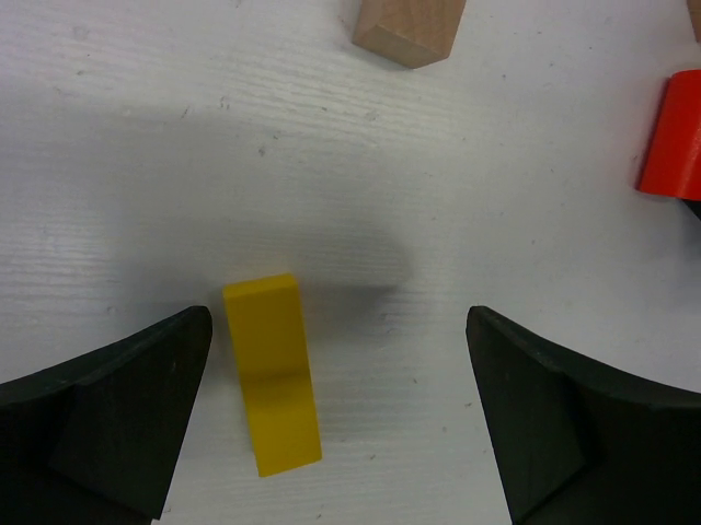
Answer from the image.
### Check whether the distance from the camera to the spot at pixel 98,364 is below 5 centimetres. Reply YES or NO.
NO

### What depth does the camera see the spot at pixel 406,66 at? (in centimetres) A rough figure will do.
15 centimetres

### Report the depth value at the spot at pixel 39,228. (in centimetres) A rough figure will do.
13 centimetres

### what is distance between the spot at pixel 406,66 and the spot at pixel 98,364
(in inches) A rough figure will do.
5 inches

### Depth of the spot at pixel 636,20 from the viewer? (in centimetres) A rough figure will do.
17 centimetres

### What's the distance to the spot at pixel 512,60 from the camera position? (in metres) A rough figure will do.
0.16 metres

